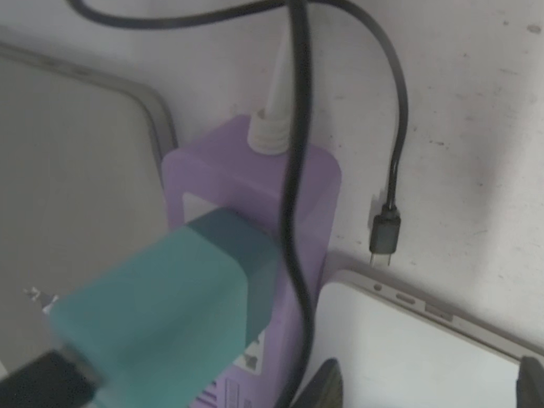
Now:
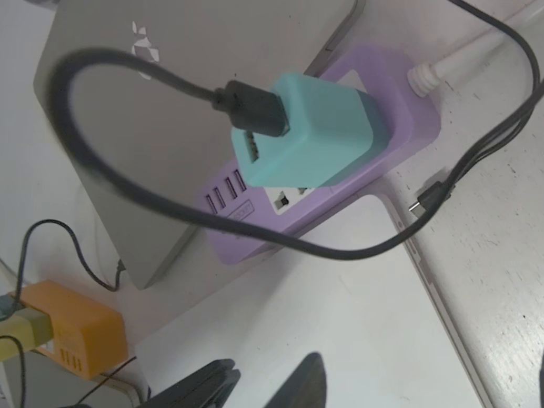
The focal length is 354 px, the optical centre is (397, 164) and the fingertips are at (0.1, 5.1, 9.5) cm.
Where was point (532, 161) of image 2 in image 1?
[450, 116]
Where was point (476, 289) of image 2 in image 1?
[502, 288]
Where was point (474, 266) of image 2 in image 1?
[482, 268]
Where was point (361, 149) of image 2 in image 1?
[244, 286]
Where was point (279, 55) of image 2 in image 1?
[139, 219]
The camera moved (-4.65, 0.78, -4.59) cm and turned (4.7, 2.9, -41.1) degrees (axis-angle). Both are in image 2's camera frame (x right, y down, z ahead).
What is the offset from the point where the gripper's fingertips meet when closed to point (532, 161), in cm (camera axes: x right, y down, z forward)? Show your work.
Same point in image 1: (450, 116)
Lens distortion: small
With the camera's turn undone = (450, 116) rotated by (-4.7, -2.9, 41.1) degrees = (441, 183)
Disparity in x = 441 - 532 = -91 px
Pixels from centre = 441 - 397 = 44 px
Depth = (focal length * move right - pixels from centre * move ahead) / disparity = (354 * (-4.65) - 44 * (-4.59)) / (-91) = (-1646.1 - (-201.96)) / (-91) = -1444.14 / (-91) = 15.9 cm
Right of the camera = (x - centre x) * depth / focal length = (532 - 397) * 15.9 / 354 = 6.1 cm
Down from the camera = (y - centre y) * depth / focal length = (161 - 164) * 15.9 / 354 = -0.1 cm
From the fingertips = (right, down, depth) - fingertips = (6.1, -0.1, 15.9) - (0.1, 5.1, 9.5) = (6.0, -5.2, 6.4) cm
Between the fingers? no
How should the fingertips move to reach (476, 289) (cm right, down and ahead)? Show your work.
Same point in image 1: (502, 288)
Lens distortion: small
With the camera's turn undone = (502, 288) rotated by (-4.7, -2.9, 41.1) degrees = (368, 353)
Disparity in x = 368 - 476 = -108 px
Pixels from centre = 368 - 397 = -29 px
Depth = (focal length * move right - pixels from centre * move ahead) / disparity = (354 * (-4.65) - (-29) * (-4.59)) / (-108) = (-1646.1 - 133.11) / (-108) = -1779.21 / (-108) = 16.5 cm
Right of the camera ~ 3.7 cm
Down from the camera ~ 5.4 cm
From the fingertips = (right, down, depth) - fingertips = (3.7, 5.4, 16.5) - (0.1, 5.1, 9.5) = (3.6, 0.3, 7.0) cm
Between the fingers? no
